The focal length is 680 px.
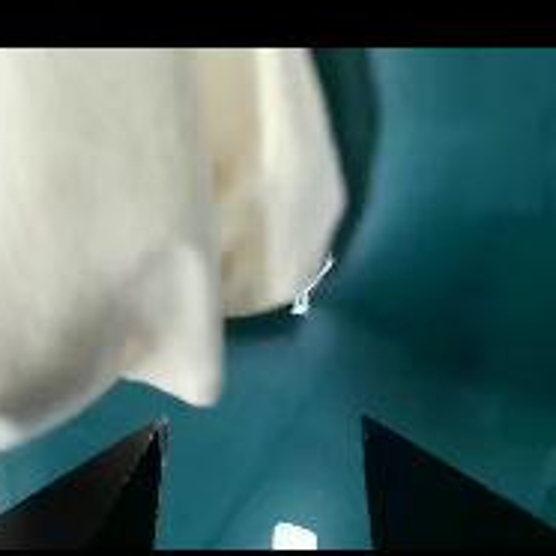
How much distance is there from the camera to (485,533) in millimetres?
112

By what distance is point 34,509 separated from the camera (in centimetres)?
10.9

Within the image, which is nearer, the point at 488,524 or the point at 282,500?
the point at 488,524

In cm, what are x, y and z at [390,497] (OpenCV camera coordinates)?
(2.6, 5.0, 15.5)

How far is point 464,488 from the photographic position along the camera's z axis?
0.13 m

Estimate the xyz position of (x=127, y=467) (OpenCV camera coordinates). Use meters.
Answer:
(-0.030, 0.037, 0.130)

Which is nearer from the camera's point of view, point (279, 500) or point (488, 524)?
point (488, 524)

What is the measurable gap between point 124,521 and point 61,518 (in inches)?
0.85

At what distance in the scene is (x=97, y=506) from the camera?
0.11m

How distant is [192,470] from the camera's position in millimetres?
223

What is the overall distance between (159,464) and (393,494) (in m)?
0.05

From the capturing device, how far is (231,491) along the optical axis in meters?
0.22

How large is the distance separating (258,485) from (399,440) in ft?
0.24

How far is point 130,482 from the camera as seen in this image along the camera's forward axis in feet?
0.42

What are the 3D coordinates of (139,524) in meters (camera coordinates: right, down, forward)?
(-0.029, 0.051, 0.138)

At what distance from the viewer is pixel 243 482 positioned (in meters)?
0.22

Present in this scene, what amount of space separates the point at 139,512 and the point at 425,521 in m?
0.06

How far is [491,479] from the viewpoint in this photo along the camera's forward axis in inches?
7.14

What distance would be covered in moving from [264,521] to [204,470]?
0.084 ft
